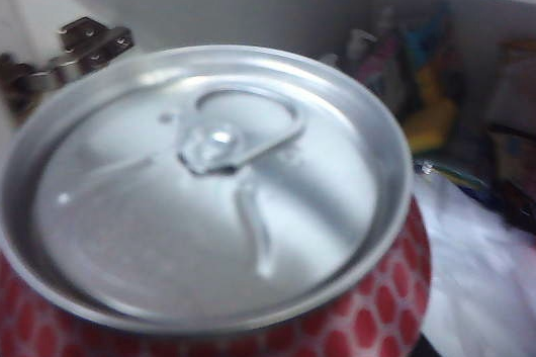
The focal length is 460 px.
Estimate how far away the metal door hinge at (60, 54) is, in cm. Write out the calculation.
True size ≈ 9.3 cm
Opposite edges: (1, 94), (104, 26)
Apparent size = √((104 - 1)² + (94 - 26)²) = 123 px
Depth = focal length × true size / apparent size = 460 × 9.3 / 123 = 34.8 cm
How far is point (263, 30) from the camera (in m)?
0.537
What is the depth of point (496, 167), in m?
0.567
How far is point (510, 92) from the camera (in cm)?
63.4
